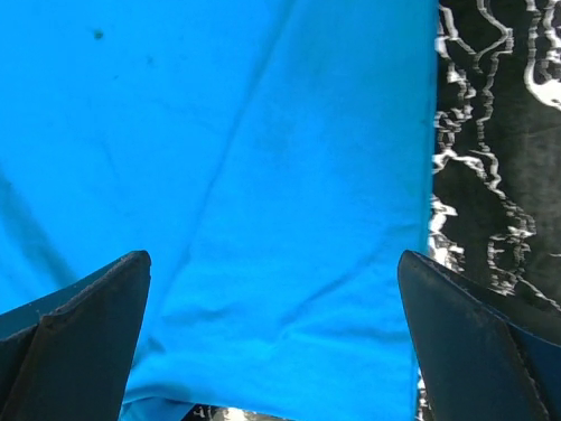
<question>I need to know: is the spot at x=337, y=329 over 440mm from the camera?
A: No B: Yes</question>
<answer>A</answer>
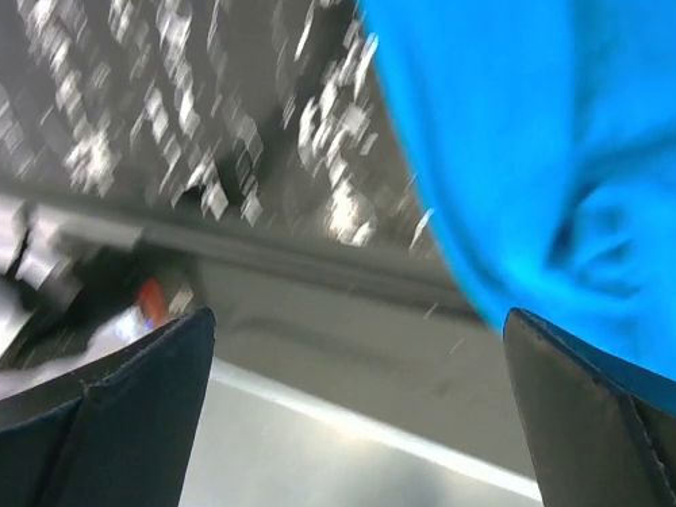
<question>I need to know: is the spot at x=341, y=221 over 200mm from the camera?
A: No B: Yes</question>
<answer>B</answer>
